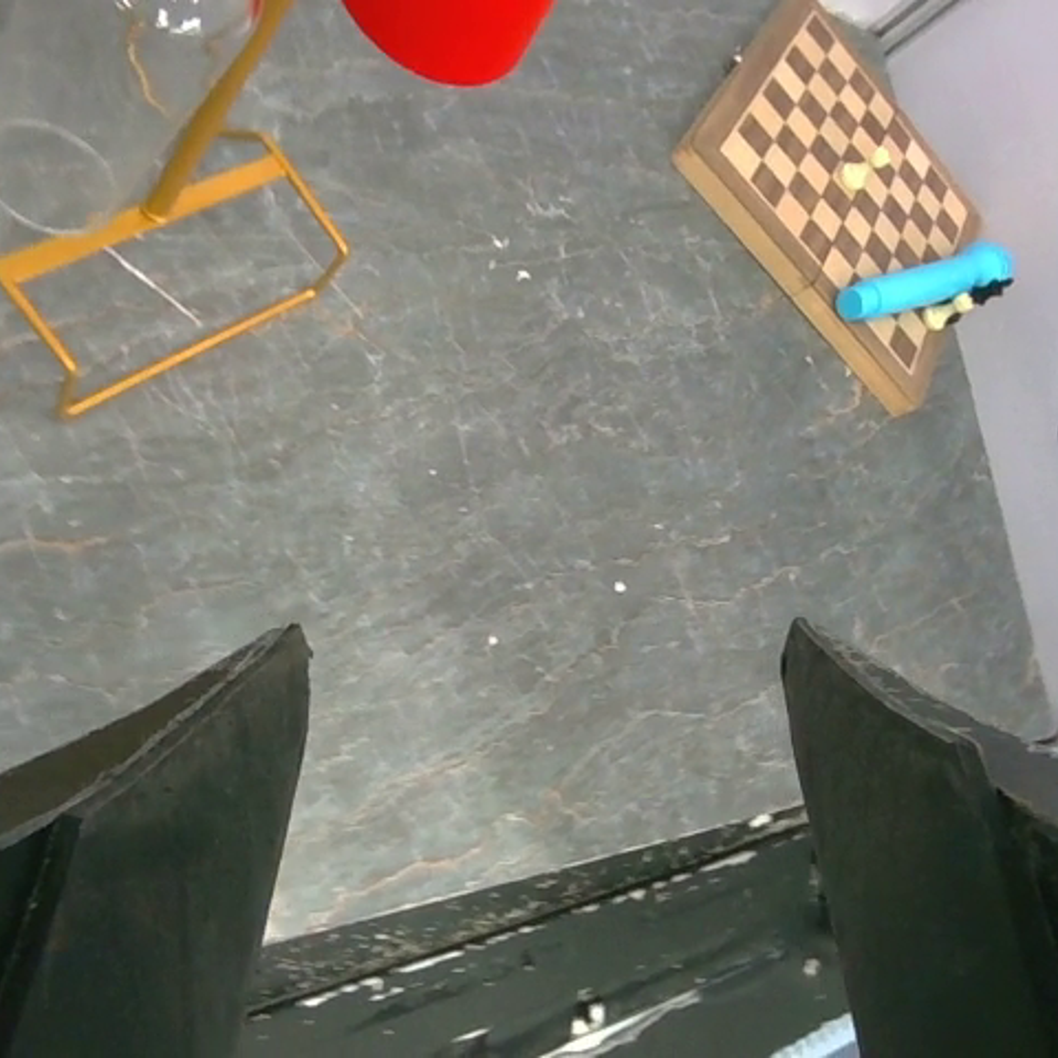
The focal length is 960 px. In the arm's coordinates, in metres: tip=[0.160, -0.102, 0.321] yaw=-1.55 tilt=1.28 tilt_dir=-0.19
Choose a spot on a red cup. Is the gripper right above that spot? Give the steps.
Red cup: at (457, 42)
Going straight down, the gripper lands at: (122, 784)
Error right in the picture ~ 0.042 m
Error up in the picture ~ 0.254 m
Picture right, in the arm's axes = (cos(yaw), sin(yaw)) = (cos(-1.55), sin(-1.55)) = (0.021, -1.000)
Picture up, in the arm's axes = (-sin(yaw), cos(yaw)) = (1.000, 0.021)
Move = error right * picture right + error up * picture up = 0.042 * (0.021, -1.000) + 0.254 * (1.000, 0.021) = (0.255, -0.037) m
Goal = tip + move = (0.160, -0.102) + (0.255, -0.037) = (0.415, -0.139) m
Length of the move = sqrt(0.255**2 + (-0.037)**2) = 0.258 m
Lined up (within 0.02 m)? 0.258 >= 0.02, so no
